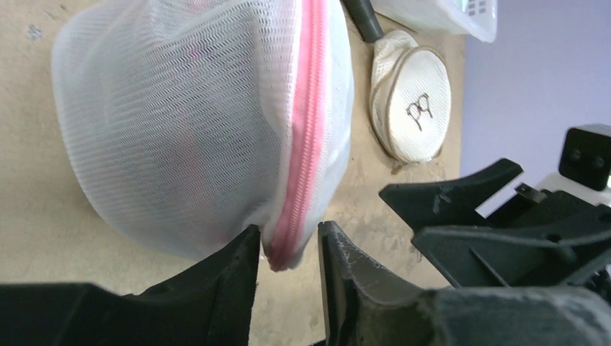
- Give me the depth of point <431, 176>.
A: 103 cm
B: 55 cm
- B
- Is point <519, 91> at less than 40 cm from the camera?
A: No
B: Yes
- A
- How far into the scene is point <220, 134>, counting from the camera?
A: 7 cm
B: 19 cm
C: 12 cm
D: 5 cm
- C
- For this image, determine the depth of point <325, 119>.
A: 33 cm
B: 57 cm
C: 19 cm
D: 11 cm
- D
